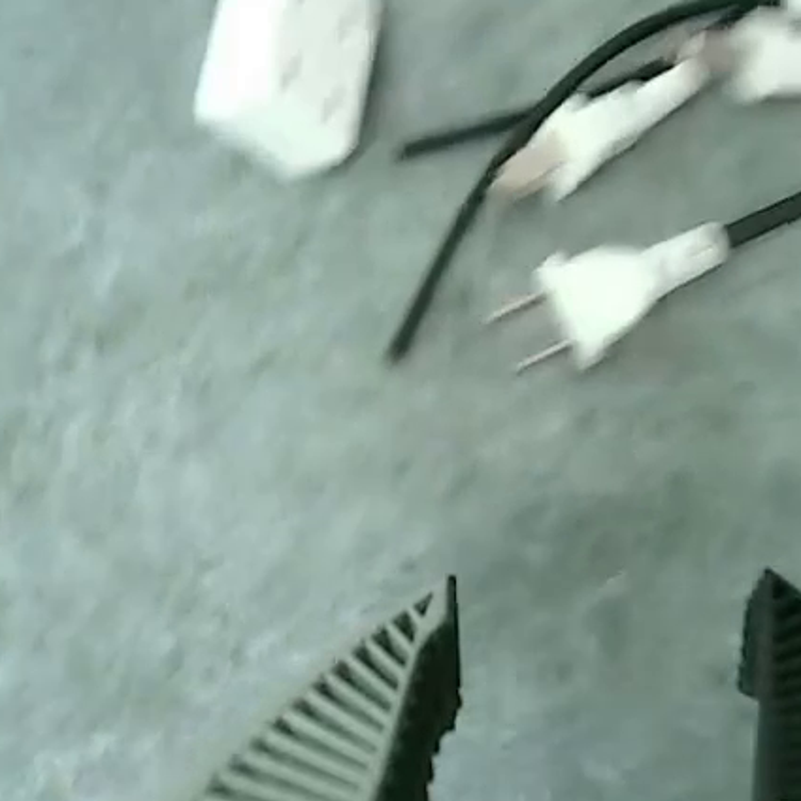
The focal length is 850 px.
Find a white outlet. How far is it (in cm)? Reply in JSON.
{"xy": [285, 80], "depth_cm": 15.9}
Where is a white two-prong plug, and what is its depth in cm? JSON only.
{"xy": [604, 291], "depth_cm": 16.1}
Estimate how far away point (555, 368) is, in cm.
16.6
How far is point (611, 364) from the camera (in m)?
0.165
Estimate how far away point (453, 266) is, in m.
0.167
